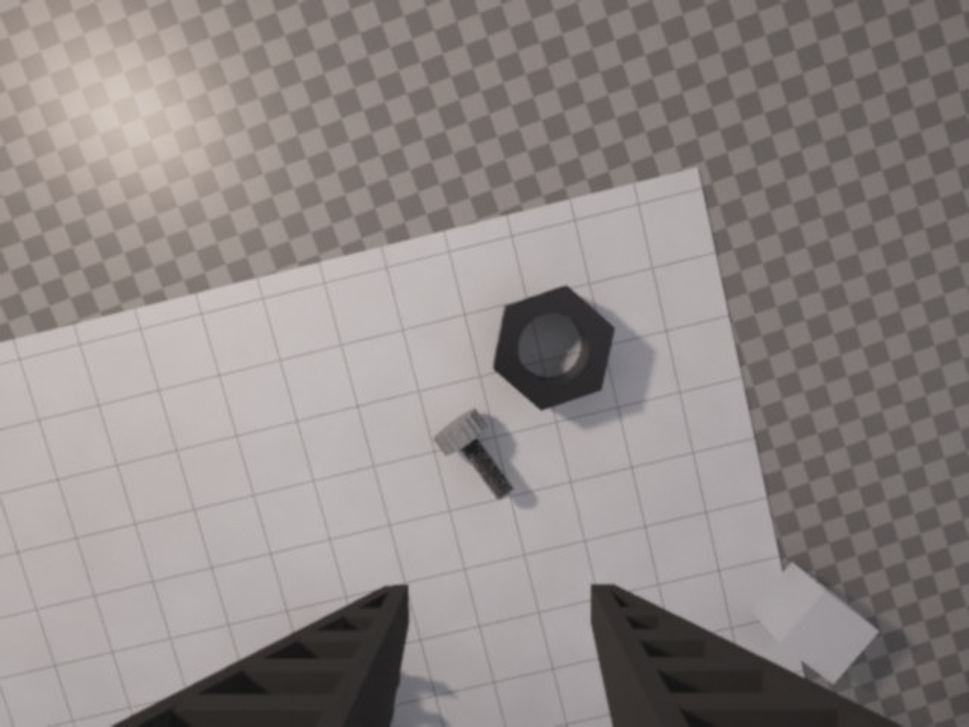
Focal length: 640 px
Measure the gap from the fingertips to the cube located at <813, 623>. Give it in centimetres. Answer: 16.9
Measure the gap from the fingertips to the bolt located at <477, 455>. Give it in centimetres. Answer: 12.3
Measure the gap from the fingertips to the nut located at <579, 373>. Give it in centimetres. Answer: 12.2
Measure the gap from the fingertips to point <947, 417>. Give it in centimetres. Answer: 22.1
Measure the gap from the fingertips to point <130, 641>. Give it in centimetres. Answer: 21.4
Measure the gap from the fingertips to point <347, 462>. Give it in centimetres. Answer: 14.7
